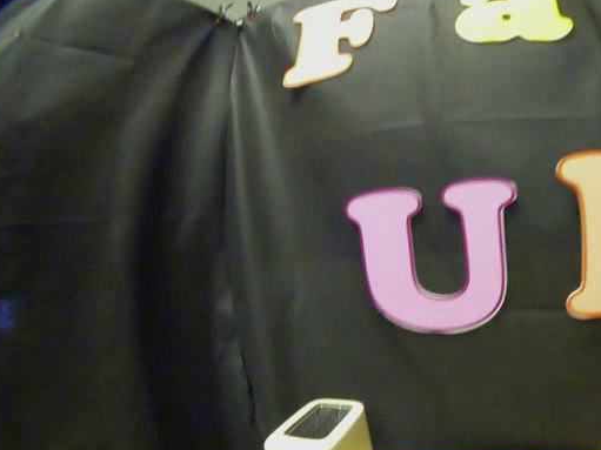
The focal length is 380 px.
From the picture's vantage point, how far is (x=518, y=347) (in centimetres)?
55.8

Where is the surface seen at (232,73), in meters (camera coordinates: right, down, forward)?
(-0.210, -0.460, 0.924)

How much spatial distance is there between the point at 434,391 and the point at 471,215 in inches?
15.90

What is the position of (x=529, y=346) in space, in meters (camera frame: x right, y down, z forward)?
(0.407, 0.240, 0.546)

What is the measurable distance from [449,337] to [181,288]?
1.741 feet

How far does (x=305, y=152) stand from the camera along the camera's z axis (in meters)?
0.826

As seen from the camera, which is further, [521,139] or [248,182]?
[248,182]

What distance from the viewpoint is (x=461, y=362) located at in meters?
0.612

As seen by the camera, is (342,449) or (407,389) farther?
(407,389)

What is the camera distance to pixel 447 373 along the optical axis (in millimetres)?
625

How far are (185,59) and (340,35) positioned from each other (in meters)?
0.365

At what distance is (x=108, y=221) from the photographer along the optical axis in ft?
1.886

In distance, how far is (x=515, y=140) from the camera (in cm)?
59.6

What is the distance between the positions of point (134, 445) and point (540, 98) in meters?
1.009

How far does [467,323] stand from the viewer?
0.613 meters

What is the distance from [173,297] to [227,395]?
27.3 cm

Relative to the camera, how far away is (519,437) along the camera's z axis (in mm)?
532

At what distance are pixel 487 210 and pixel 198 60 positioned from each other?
75.4 cm

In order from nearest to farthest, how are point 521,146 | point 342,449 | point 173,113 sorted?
point 342,449 → point 521,146 → point 173,113

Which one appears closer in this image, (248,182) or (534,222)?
(534,222)

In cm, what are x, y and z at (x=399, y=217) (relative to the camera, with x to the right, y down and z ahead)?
(18.4, -1.7, 69.0)

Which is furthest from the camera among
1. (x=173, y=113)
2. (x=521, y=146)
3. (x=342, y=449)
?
(x=173, y=113)

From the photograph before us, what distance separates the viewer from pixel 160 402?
57.8cm
